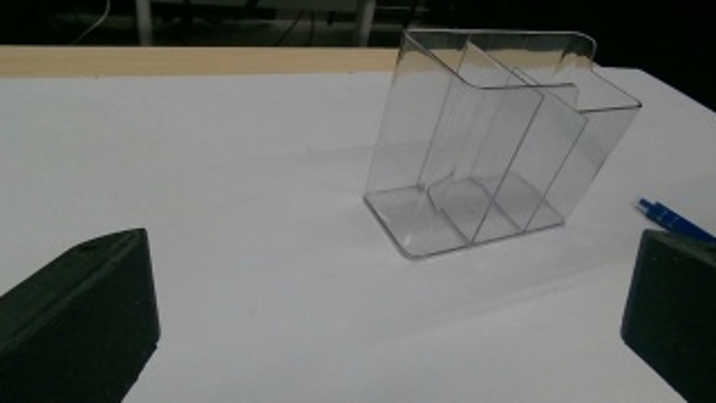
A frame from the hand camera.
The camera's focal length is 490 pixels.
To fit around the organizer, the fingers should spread 135 mm.
